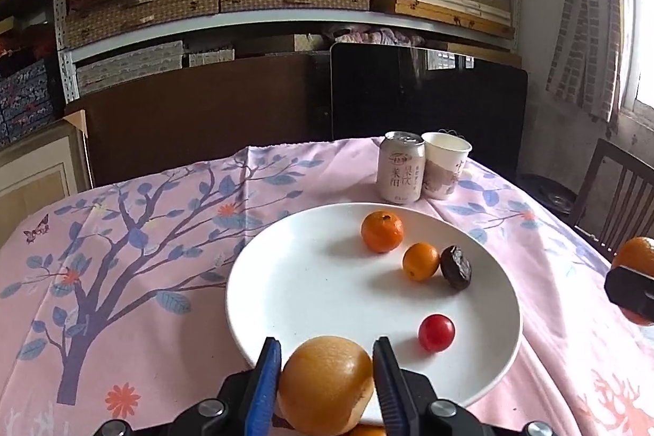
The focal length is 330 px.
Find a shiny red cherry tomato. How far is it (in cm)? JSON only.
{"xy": [435, 333], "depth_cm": 23.7}
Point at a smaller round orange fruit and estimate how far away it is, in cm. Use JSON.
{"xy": [421, 261], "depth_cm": 29.7}
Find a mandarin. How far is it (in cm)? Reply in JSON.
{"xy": [382, 232], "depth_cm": 32.7}
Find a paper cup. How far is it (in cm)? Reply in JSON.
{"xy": [445, 164], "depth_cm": 41.1}
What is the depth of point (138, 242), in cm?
36.5
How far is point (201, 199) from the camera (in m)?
0.44
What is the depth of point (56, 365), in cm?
22.1
